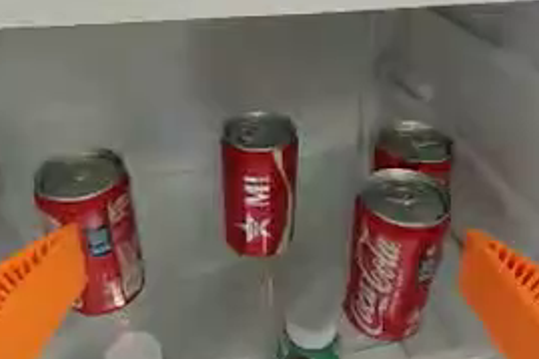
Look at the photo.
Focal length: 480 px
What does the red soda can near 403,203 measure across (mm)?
Around 51 mm across.
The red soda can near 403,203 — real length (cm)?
My estimate is 11.1 cm.
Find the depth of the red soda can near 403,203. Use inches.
Roughly 11.1 in.
